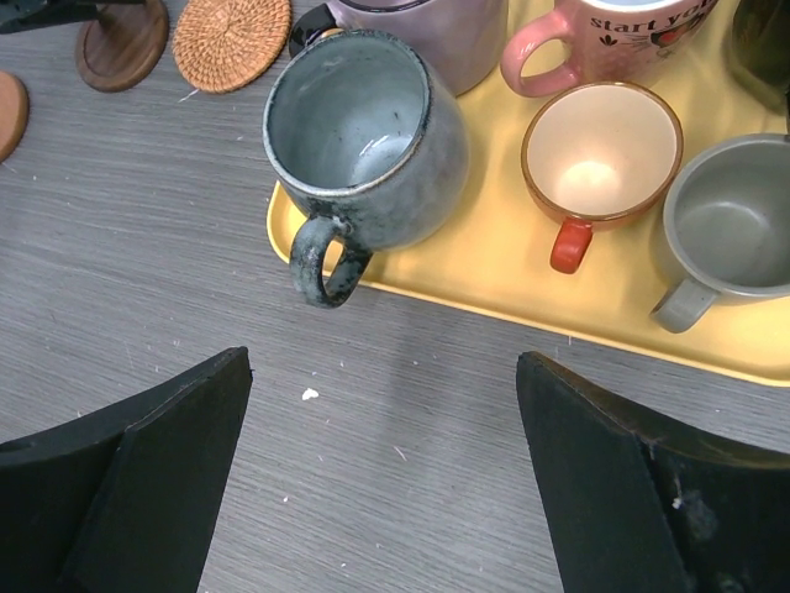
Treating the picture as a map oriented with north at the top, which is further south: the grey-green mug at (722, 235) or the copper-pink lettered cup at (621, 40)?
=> The grey-green mug
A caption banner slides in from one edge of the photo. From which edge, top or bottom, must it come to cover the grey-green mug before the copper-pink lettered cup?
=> Bottom
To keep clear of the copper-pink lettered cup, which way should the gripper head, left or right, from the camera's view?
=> Left
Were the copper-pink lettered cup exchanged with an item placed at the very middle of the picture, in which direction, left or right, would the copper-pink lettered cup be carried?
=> Left
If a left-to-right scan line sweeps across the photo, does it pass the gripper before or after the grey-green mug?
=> Before
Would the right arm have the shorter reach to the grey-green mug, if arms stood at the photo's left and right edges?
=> Yes
